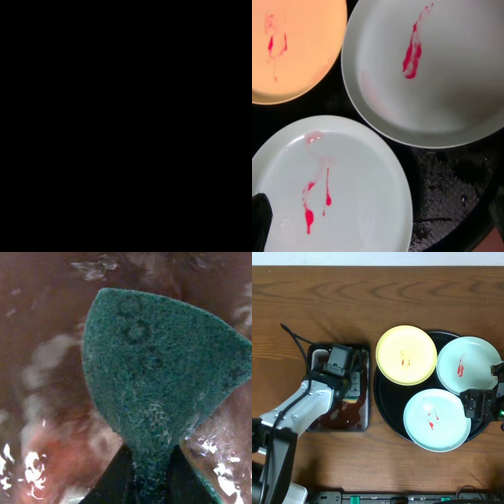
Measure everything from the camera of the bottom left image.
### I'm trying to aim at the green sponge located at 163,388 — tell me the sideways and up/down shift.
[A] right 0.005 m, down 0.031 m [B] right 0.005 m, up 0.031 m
B

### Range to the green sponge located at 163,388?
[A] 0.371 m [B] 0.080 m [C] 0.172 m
B

